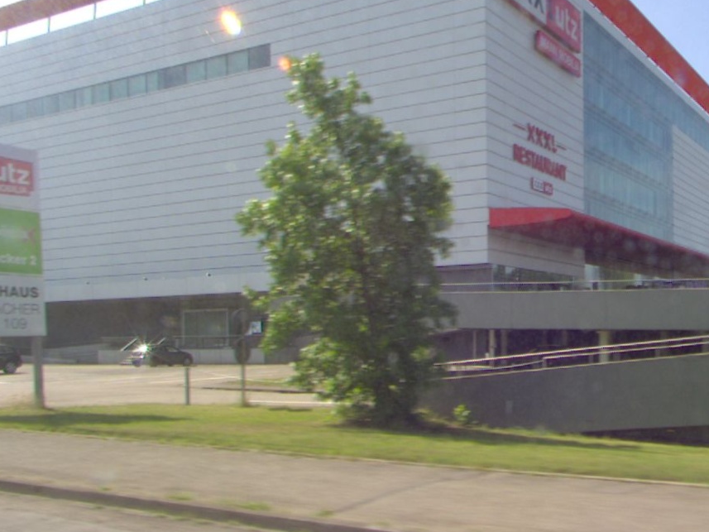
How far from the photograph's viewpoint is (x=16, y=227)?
20.7 meters

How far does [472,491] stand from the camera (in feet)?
24.2

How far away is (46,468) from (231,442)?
2305mm

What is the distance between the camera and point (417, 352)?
16884 millimetres

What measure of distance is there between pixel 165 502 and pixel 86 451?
372 cm

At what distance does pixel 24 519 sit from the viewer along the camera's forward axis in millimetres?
7669

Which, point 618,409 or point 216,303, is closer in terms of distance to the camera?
point 618,409

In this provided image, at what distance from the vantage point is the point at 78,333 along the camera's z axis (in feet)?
252

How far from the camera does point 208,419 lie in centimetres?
1585

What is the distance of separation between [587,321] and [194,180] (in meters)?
45.8

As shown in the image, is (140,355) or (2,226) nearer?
(2,226)

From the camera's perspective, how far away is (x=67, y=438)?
12.7 metres

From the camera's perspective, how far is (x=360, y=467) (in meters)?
9.23

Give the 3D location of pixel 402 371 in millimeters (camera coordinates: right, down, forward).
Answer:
(914, 1915, 15419)

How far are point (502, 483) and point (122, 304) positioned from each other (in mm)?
68479

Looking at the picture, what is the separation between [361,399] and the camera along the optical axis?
631 inches

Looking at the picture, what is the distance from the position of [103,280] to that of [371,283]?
175 ft

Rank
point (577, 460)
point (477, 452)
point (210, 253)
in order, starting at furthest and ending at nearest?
1. point (210, 253)
2. point (477, 452)
3. point (577, 460)

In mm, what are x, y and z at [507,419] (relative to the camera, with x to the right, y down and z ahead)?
(3160, 3059, 16442)

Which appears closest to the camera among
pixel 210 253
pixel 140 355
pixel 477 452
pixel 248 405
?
pixel 477 452

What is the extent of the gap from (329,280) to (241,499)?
8.70 metres

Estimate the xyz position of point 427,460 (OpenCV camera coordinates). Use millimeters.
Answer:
(834, 2166, 9319)
